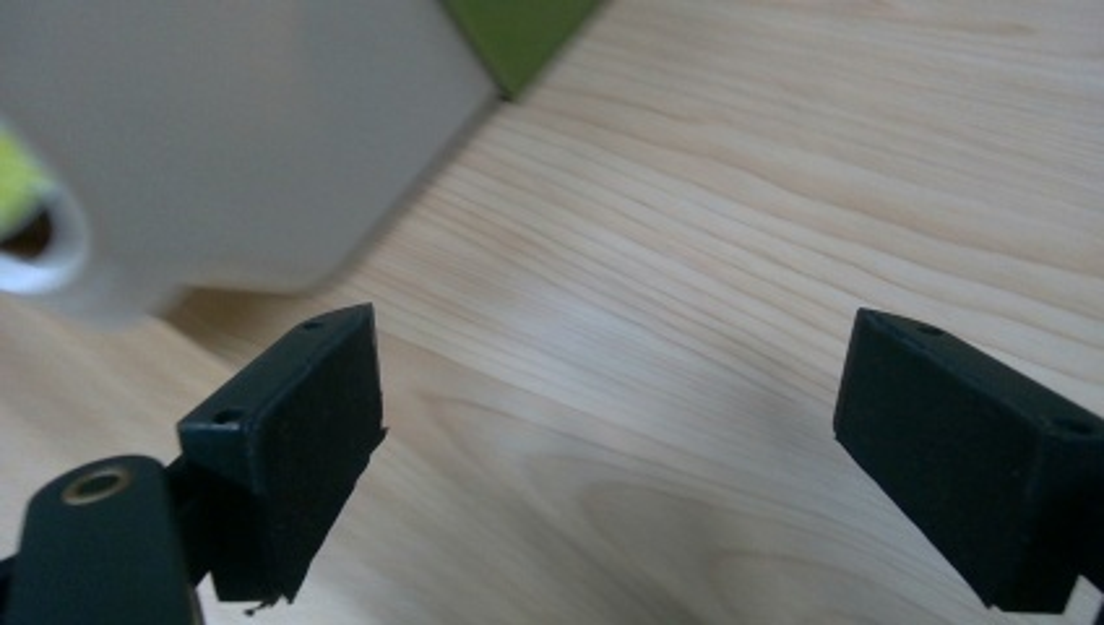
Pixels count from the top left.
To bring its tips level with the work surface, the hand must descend 0.035 m.
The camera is 0.134 m above the work surface.
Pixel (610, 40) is 0.000 m above the work surface.
